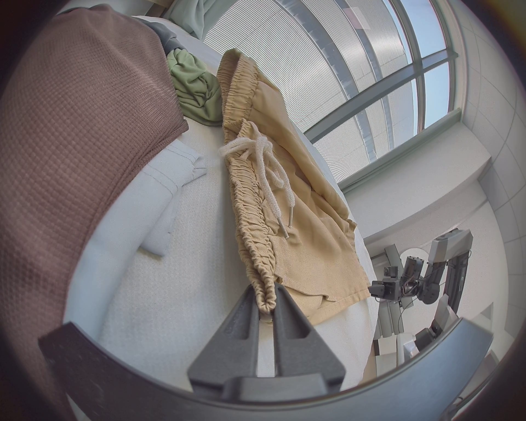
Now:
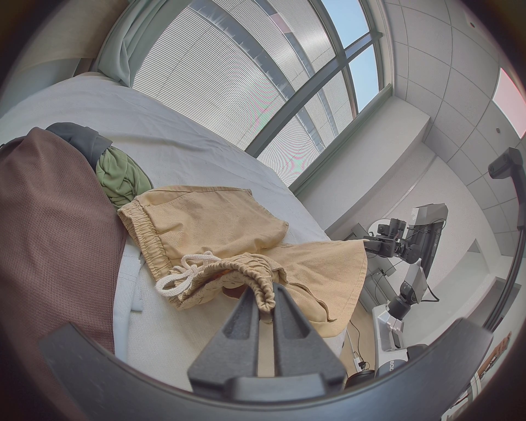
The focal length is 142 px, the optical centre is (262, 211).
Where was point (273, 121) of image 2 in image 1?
[331, 117]
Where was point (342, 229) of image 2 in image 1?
[374, 244]
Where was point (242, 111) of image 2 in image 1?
[302, 99]
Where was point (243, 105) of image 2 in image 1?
[304, 94]
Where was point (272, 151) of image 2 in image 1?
[323, 148]
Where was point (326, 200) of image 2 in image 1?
[365, 213]
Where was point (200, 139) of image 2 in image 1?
hidden
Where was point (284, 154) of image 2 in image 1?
[334, 154]
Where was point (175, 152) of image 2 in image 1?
hidden
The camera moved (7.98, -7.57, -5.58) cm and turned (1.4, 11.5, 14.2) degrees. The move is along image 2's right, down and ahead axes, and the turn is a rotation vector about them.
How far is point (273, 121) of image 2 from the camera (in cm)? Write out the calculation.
In image 1: (331, 117)
Lens distortion: too large to triangulate
Depth ≈ 136.2 cm
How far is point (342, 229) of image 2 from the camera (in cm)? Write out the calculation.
In image 1: (374, 244)
Lens distortion: too large to triangulate
Depth ≈ 247.5 cm
